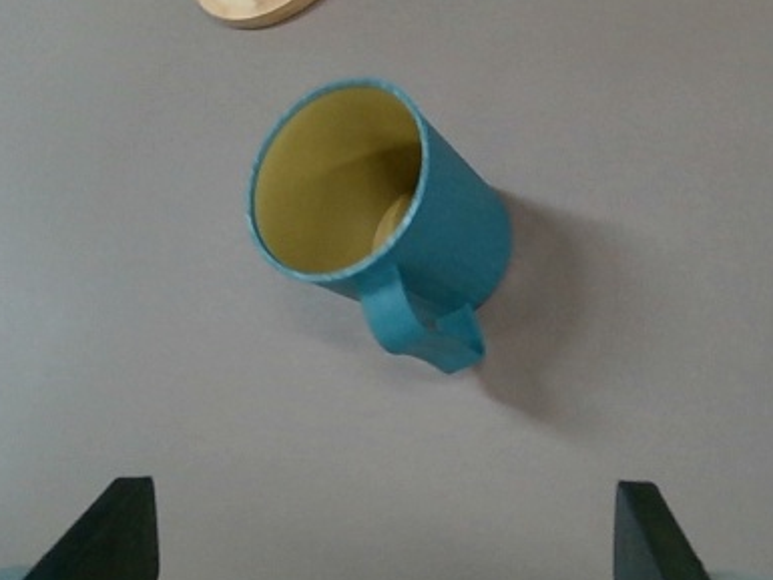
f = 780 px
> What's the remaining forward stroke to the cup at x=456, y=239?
6 inches
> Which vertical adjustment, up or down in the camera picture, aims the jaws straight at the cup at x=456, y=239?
up
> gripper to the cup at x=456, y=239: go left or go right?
right
